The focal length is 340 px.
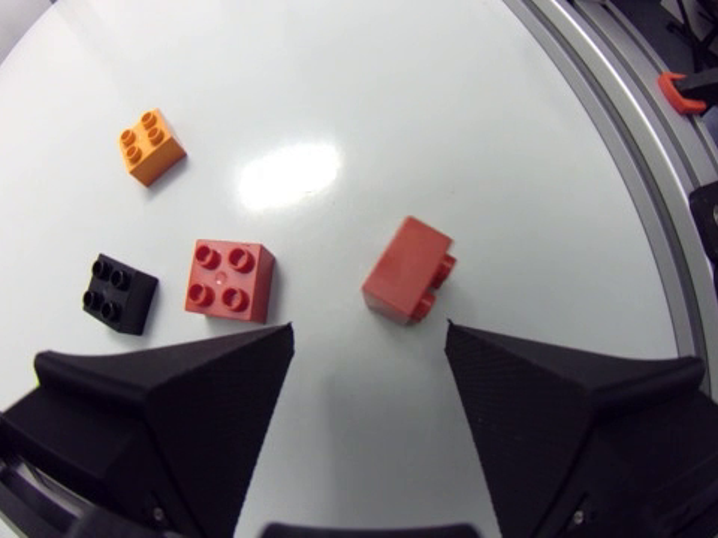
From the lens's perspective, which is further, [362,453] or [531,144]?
[531,144]

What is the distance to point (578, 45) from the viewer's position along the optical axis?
0.465 feet

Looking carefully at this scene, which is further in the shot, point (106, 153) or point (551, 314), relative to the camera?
point (106, 153)

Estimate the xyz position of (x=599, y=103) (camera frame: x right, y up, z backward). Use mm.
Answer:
(145, 96, -148)

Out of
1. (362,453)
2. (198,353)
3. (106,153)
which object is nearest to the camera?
(198,353)

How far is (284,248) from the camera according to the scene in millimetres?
152

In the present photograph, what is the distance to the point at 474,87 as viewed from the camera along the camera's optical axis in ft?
0.552

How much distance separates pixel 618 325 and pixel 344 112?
0.600 ft

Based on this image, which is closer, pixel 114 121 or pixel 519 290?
pixel 519 290

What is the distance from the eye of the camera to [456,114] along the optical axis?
16.4 cm

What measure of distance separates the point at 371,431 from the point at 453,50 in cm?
21.8

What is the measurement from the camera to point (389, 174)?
15.7 cm

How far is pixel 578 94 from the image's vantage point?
164mm

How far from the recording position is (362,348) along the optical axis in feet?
0.459

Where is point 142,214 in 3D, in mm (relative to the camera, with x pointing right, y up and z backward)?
(-121, 28, -160)

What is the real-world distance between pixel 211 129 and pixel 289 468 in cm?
18.0

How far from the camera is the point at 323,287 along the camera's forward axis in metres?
0.147

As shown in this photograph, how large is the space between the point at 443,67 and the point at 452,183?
0.081 m

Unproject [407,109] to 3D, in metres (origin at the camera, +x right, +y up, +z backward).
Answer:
(0.026, 0.085, -0.166)

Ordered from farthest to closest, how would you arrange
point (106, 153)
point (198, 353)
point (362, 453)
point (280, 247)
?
1. point (106, 153)
2. point (280, 247)
3. point (362, 453)
4. point (198, 353)

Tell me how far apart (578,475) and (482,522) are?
107mm

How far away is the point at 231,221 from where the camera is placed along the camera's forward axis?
0.511 ft

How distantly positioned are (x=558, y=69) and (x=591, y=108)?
0.040 metres
